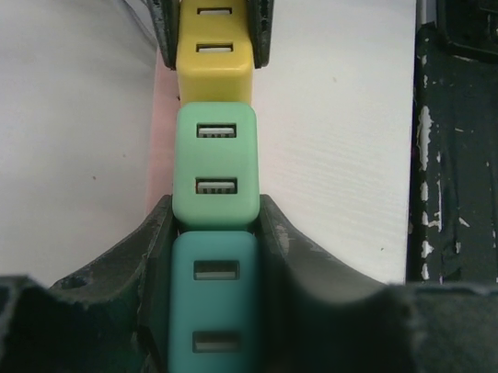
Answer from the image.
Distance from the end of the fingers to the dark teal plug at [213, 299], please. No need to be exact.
Approximately 2 inches

